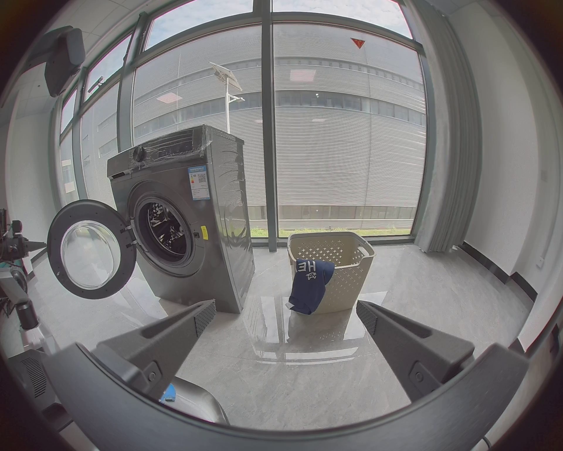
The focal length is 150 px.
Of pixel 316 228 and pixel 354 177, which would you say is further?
pixel 316 228

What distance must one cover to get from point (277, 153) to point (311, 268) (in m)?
0.915

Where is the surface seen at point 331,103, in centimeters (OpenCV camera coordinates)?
(37.0, -91.5, 92.6)

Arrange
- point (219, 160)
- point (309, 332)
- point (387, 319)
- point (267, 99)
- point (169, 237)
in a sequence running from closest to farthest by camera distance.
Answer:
point (387, 319) < point (219, 160) < point (309, 332) < point (169, 237) < point (267, 99)

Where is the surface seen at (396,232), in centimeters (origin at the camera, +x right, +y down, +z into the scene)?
(120.2, 8.3, 136.4)

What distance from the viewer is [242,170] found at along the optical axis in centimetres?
75.3

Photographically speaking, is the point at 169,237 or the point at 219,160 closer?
the point at 219,160

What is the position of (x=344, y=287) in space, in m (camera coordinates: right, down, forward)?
(0.284, 0.279, 0.628)

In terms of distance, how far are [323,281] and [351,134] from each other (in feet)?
3.640

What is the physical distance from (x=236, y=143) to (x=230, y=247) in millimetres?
479

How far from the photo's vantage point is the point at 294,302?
0.587 m

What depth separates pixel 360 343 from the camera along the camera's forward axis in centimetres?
52.5

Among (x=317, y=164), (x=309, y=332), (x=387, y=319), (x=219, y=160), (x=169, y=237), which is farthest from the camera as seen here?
(x=317, y=164)

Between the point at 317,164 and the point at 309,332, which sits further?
the point at 317,164

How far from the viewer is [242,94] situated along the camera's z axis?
925 mm

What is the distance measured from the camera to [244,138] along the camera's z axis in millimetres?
1055

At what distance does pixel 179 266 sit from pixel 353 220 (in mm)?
1361

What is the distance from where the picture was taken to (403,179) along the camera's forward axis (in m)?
1.145

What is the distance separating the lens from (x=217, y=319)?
2.210ft

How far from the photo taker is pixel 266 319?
2.265ft

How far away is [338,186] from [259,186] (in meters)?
0.649

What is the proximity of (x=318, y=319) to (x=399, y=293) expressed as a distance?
1.852 ft

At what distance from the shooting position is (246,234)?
0.846m
